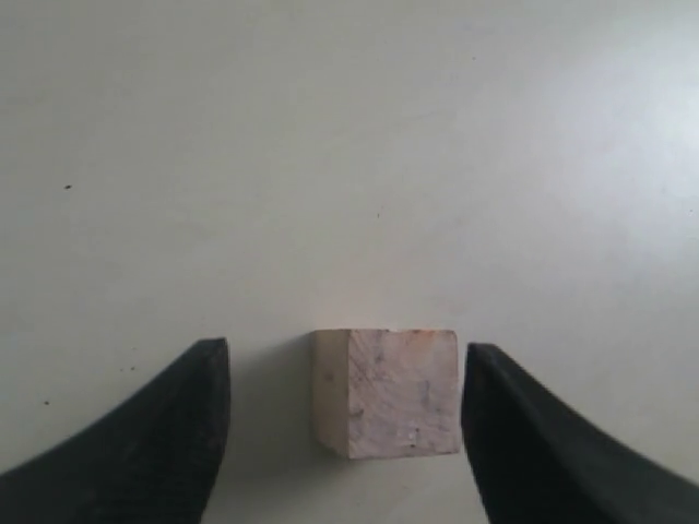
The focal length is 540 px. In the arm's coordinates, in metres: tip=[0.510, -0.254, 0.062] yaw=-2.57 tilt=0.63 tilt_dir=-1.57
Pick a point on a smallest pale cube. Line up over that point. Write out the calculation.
Smallest pale cube: at (387, 403)
Spot straight below the gripper: (266, 358)
Error right in the image: about 0.029 m
Error up in the image: about -0.013 m
Image right, in the arm's axes = (cos(yaw), sin(yaw)) = (cos(-2.57), sin(-2.57)) = (-0.841, -0.541)
Image up, in the arm's axes = (-sin(yaw), cos(yaw)) = (0.541, -0.841)
Move = error right * image right + error up * image up = 0.029 * (-0.841, -0.541) + (-0.013) * (0.541, -0.841) = (-0.031, -0.005) m
New position = tip + move = (0.510, -0.254) + (-0.031, -0.005) = (0.479, -0.259) m
Distance to move = sqrt((-0.031)^2 + (-0.005)^2) = 0.031 m
Lined up before the move (within 0.02 m)? 0.031 >= 0.02, so no
